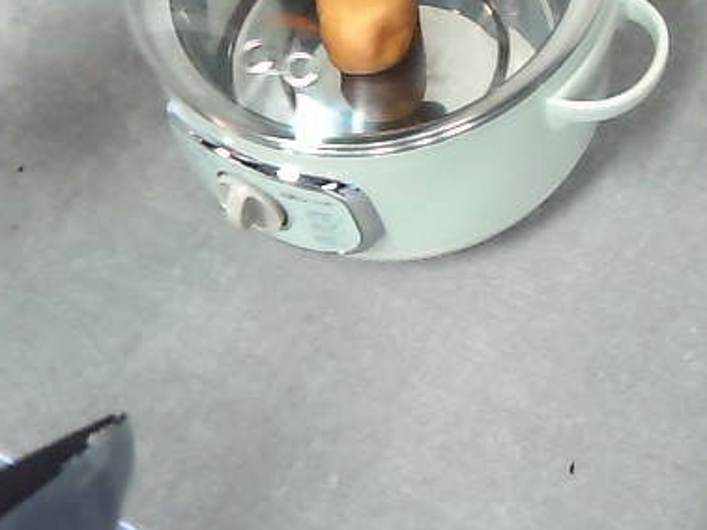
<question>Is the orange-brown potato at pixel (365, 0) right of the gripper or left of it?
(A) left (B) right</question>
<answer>A</answer>
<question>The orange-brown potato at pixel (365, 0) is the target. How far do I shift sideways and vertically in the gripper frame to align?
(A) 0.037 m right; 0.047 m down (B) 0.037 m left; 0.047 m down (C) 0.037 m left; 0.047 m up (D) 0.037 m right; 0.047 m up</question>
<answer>C</answer>
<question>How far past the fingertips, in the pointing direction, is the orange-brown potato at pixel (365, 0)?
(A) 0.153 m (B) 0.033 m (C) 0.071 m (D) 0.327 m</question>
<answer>D</answer>
